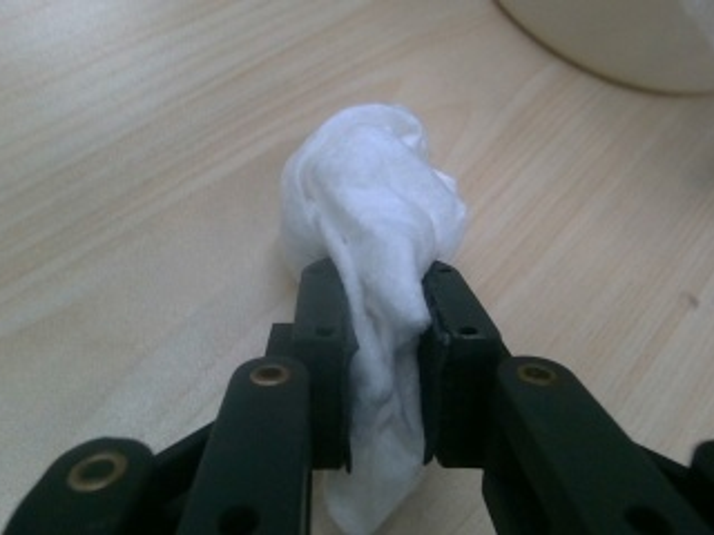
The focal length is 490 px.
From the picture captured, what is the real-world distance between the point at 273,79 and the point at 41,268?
0.09 metres

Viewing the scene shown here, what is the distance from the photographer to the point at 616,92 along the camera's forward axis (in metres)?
0.18

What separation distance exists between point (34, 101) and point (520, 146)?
14.4 cm

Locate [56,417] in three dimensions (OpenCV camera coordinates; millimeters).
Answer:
(-62, 31, 96)

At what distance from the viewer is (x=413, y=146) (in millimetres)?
113

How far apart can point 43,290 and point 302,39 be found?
11.0 centimetres

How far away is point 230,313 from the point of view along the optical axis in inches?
4.48

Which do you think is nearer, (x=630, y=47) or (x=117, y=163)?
(x=117, y=163)

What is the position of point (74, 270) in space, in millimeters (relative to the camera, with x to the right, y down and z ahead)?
(-67, 1, 110)

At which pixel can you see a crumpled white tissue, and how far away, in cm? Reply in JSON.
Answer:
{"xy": [375, 217], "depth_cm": 9.0}

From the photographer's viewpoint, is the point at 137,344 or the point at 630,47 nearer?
the point at 137,344

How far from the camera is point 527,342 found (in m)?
0.13

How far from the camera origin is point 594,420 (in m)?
0.06

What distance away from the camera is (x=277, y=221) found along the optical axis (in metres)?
0.13

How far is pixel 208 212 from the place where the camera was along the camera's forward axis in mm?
124

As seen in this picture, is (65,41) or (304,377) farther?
(65,41)

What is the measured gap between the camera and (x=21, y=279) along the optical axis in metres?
0.11

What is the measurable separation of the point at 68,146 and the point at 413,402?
110 millimetres
